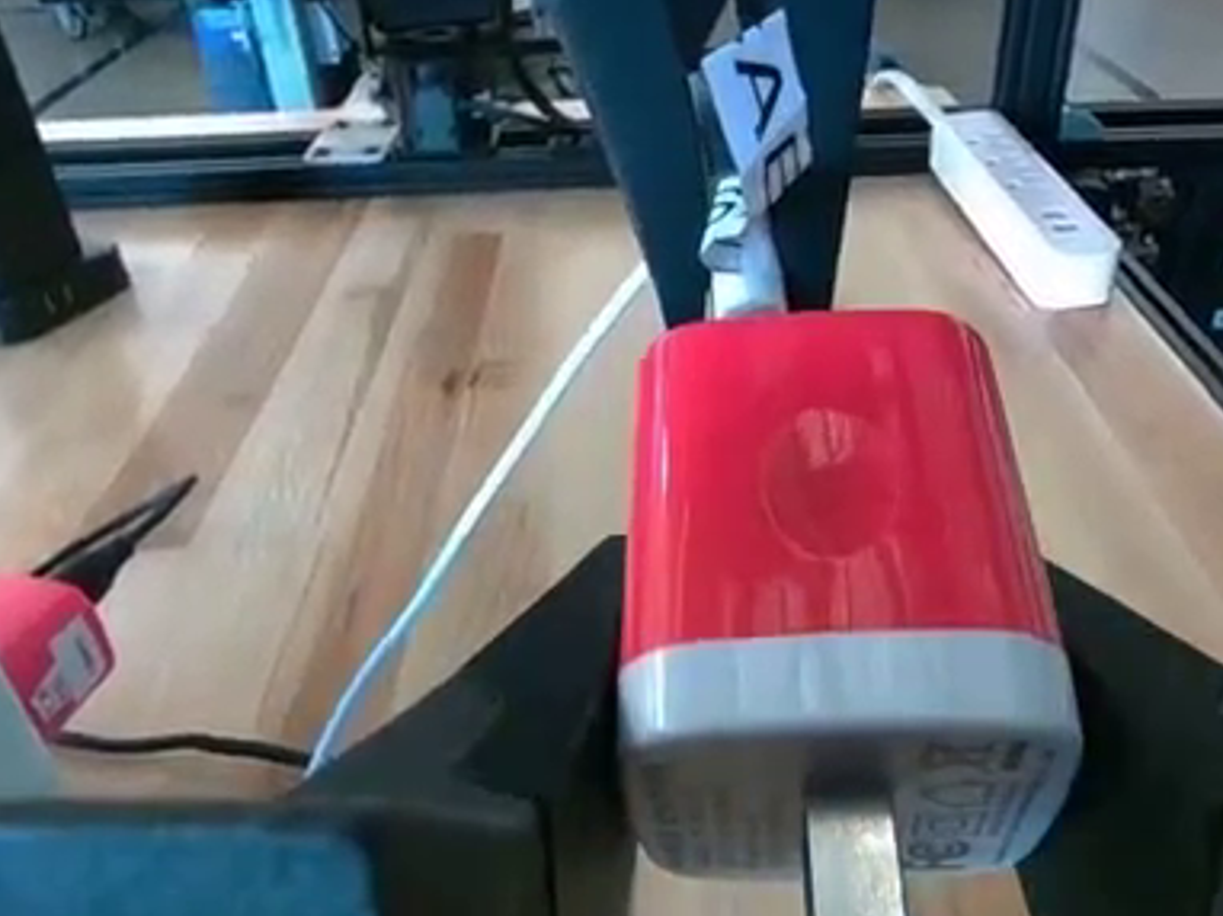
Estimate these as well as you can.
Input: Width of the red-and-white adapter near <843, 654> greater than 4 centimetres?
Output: no
